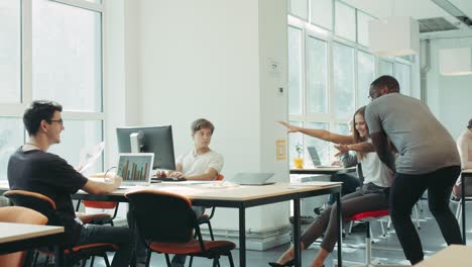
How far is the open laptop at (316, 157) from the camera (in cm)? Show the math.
Endpoints: (310, 145), (319, 166)
Actual size: about 26.3 cm
Size in pixels = sqrt((319 - 310)^2 + (166 - 145)^2) = 23 px
Focal length: about 590 px
Depth = focal length * actual size / size in pixels = 590 * 26.3 / 23 = 674.7 cm
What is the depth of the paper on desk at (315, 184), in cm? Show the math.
Endpoints: (290, 185), (341, 183)
Actual size: about 32.2 cm
Size in pixels = sqrt((341 - 290)^2 + (185 - 183)^2) = 51 px
Depth = focal length * actual size / size in pixels = 590 * 32.2 / 51 = 372.5 cm
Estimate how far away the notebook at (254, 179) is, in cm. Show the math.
Endpoints: (230, 178), (270, 178)
Actual size: about 26.2 cm
Size in pixels = 270 - 230 = 40 px
Depth = focal length * actual size / size in pixels = 590 * 26.2 / 40 = 386.4 cm
